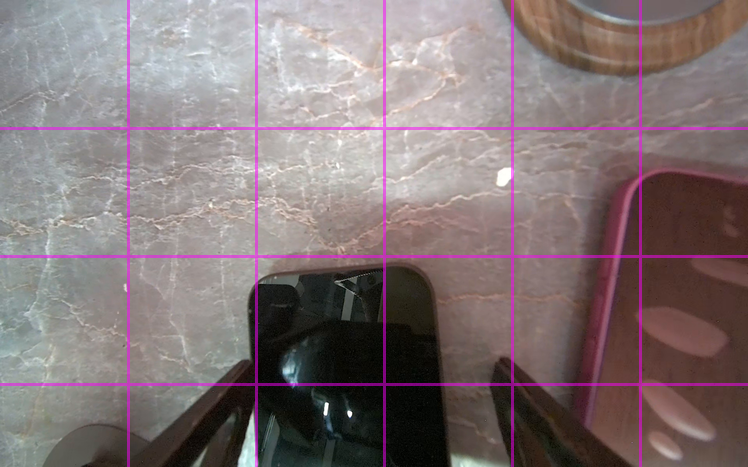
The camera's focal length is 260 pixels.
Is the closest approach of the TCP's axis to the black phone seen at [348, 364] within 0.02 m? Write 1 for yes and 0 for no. 1
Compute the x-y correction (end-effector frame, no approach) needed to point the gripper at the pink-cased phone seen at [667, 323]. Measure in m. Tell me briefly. Slide 0.095 m right and 0.025 m up.
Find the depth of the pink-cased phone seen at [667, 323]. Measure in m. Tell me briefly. Around 0.083 m.
